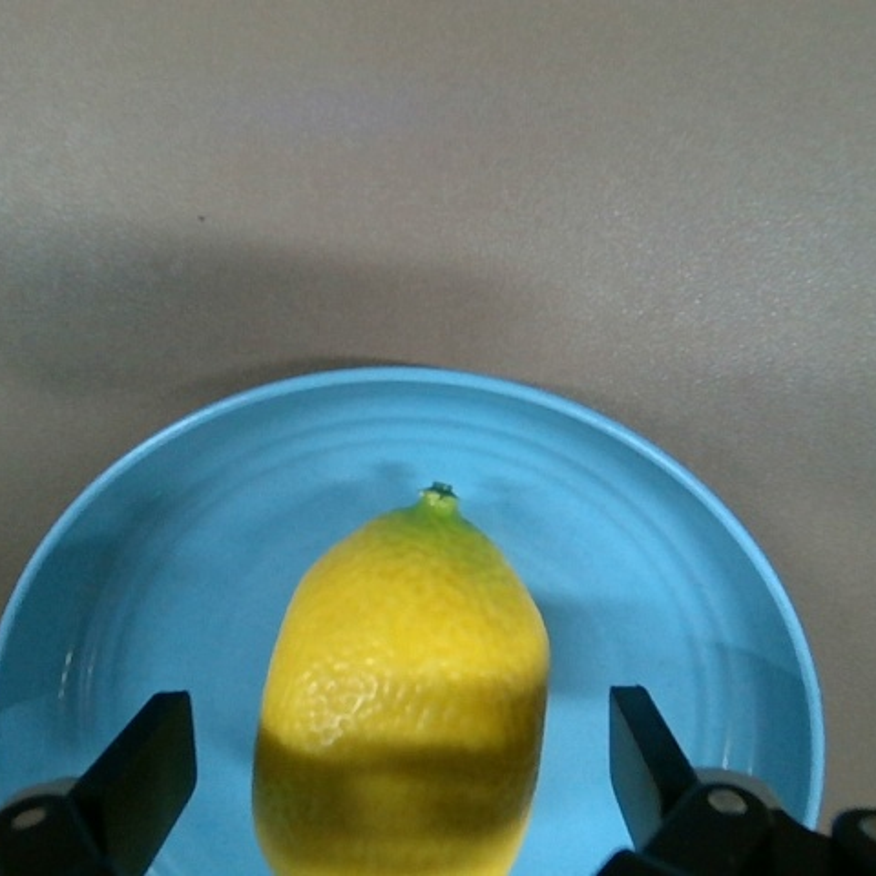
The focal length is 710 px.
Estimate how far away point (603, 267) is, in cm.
16.7
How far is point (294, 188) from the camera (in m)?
0.164
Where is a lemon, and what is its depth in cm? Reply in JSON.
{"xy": [404, 683], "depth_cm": 12.2}
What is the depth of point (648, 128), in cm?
16.1
